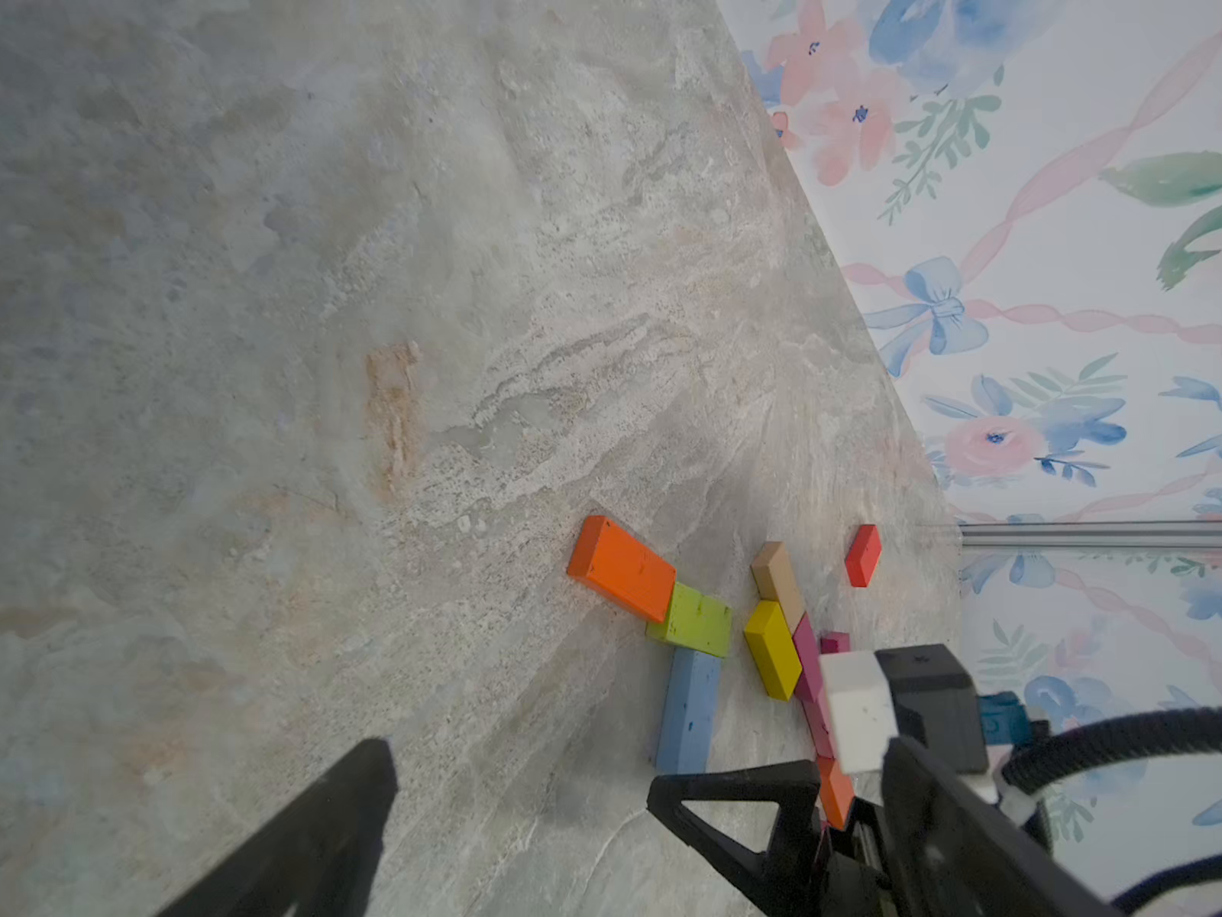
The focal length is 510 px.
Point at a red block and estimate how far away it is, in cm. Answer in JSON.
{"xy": [861, 558], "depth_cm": 47.9}
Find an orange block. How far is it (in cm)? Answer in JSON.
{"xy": [612, 562], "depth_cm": 24.0}
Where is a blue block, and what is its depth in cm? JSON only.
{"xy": [683, 750], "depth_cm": 26.8}
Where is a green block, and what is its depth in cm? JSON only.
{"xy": [699, 619], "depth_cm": 28.5}
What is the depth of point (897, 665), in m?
0.171
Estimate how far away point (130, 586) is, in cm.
13.4
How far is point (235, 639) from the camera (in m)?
0.149
